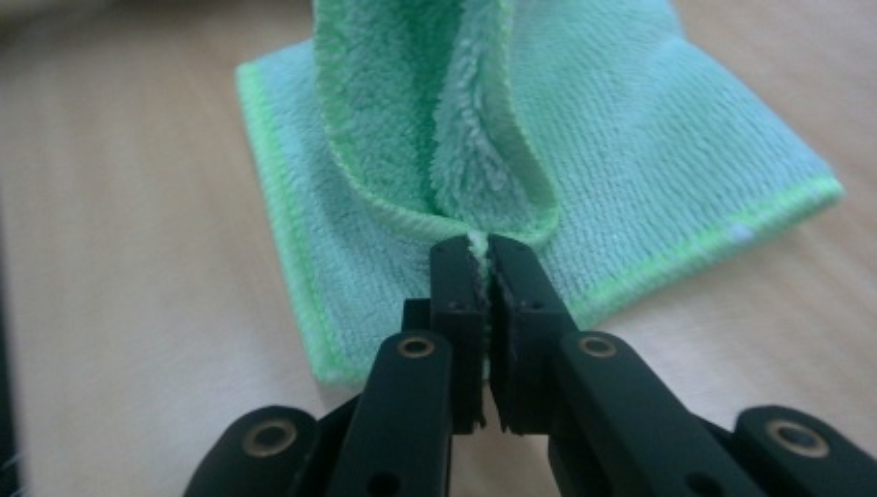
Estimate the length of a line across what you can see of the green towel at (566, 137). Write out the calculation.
True span ≈ 12.3 cm
Edge pixels: (270, 207), (751, 94)
Span in pixels = sqrt((751 - 270)^2 + (207 - 94)^2) = 494 px
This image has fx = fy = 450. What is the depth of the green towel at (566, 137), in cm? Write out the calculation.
Depth = focal length * true span / span in pixels = 450 * 12.3 / 494 = 11.2 cm
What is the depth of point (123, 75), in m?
0.188
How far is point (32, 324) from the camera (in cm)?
14.2
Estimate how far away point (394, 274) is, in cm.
10.0
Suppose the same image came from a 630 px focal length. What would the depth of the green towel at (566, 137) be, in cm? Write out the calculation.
Depth = focal length * true span / span in pixels = 630 * 12.3 / 494 = 15.7 cm
